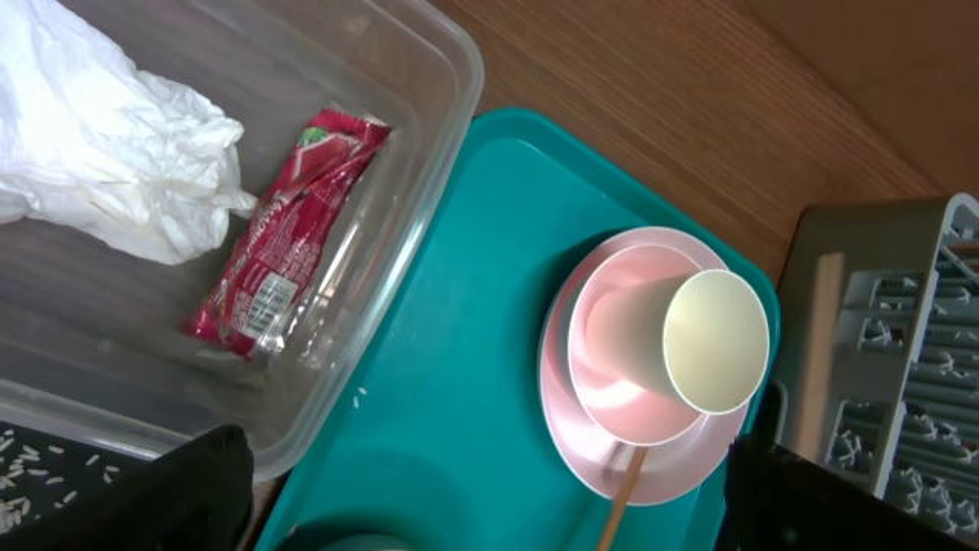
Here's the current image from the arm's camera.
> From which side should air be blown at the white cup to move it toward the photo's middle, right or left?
Right.
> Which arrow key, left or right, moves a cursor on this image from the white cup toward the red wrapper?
Left.
